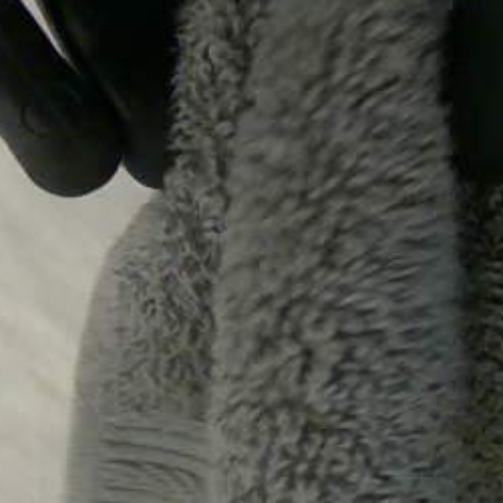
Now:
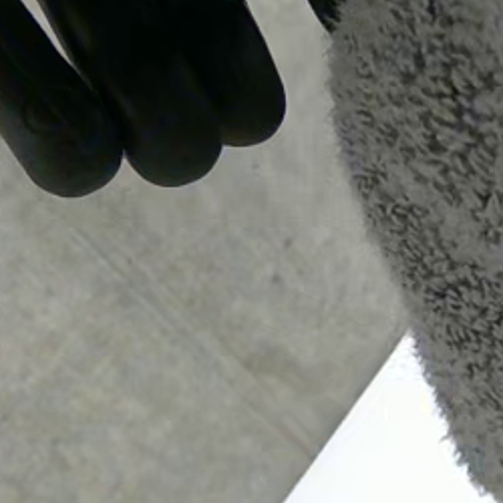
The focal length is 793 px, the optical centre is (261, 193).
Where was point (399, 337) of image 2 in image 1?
hidden
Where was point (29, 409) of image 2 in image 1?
out of view
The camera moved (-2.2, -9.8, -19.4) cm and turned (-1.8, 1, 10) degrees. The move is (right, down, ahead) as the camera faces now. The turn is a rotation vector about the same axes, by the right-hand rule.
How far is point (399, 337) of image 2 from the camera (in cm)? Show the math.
In image 1: hidden, so can't triangulate
Estimated depth ≈ 86.3 cm
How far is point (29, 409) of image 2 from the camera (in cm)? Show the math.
In image 1: out of view, so can't triangulate
Estimated depth ≈ 70.0 cm
